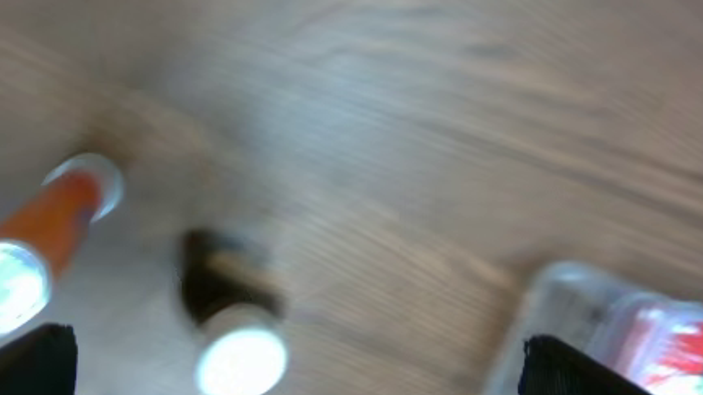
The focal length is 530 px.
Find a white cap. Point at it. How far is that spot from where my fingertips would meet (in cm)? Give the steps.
Where the fingertips would meet: at (291, 354), depth ≈ 9.5 cm
White cap: at (242, 363), depth ≈ 19.4 cm
Forward = object depth − fingertip depth = 19.4 − 9.5 = 9.9 cm
Right of the fingertips ≈ -1.9 cm
Down from the fingertips ≈ 3.8 cm
Straight-line distance = √(forward² + right² + down²) = √(9.9² + (-1.9)² + 3.8²) = 10.8 cm
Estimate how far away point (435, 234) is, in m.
0.324
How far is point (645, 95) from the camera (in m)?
0.334
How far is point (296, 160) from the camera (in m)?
0.300
